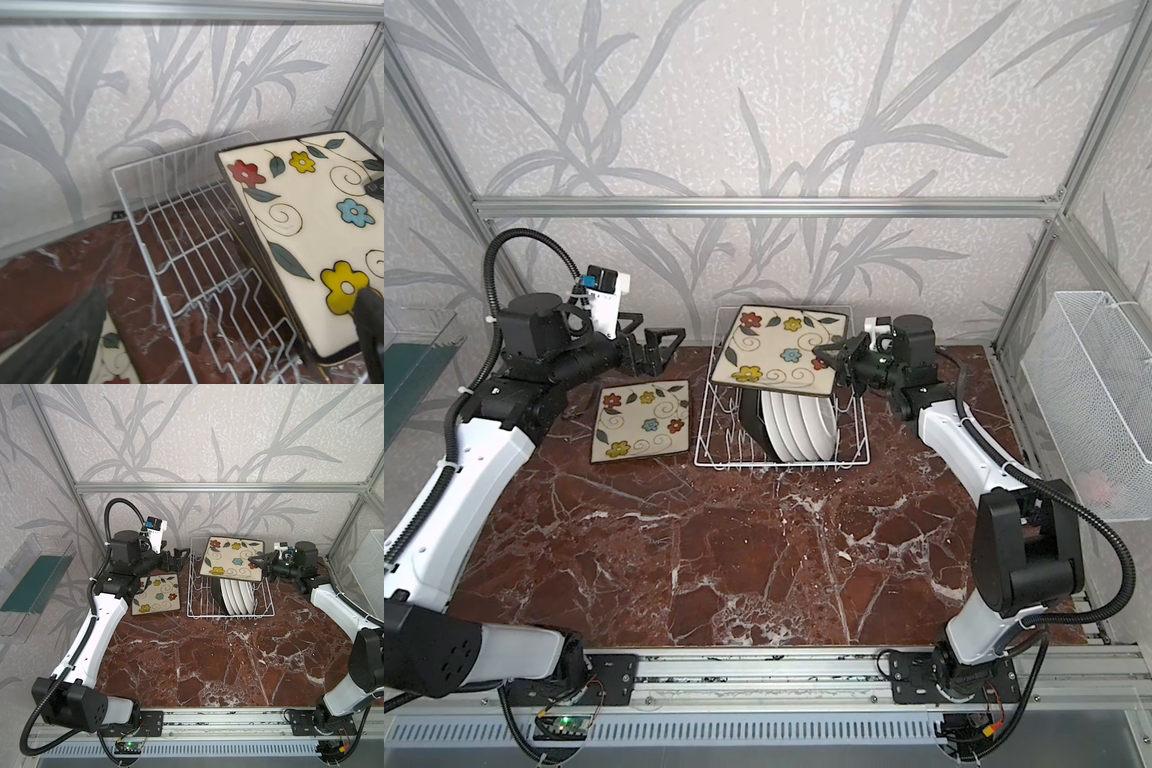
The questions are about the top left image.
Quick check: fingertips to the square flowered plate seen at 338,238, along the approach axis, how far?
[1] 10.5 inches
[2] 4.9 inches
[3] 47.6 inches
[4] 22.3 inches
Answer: 2
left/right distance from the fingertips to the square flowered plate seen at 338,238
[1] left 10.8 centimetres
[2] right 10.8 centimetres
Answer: 2
